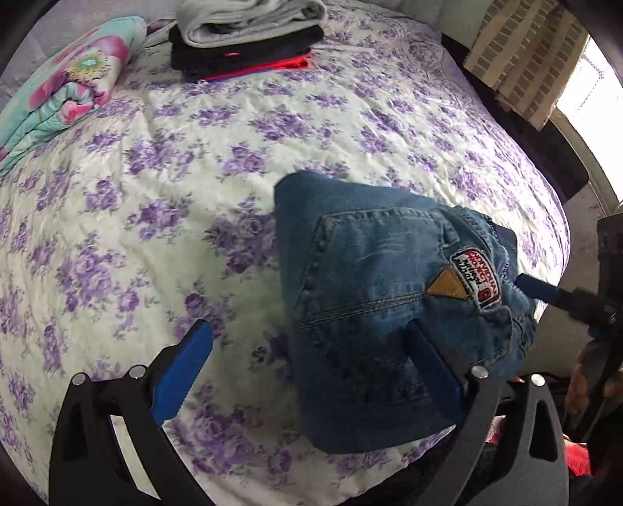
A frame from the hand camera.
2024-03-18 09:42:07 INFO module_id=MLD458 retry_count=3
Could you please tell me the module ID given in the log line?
The module ID in the log line is MLD458.

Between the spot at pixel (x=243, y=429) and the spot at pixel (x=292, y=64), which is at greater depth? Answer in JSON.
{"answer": "spot at pixel (x=292, y=64)"}

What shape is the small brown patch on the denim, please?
Roughly triangular

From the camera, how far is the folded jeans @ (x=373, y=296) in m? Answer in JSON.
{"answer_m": 0.113}

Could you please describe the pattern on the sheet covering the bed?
The sheet has a pattern of purple flowers on a white background.

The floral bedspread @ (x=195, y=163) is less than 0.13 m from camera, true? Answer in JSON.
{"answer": false}

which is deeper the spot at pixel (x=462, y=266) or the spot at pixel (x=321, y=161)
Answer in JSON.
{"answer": "spot at pixel (x=321, y=161)"}

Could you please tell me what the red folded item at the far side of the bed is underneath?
A black folded item

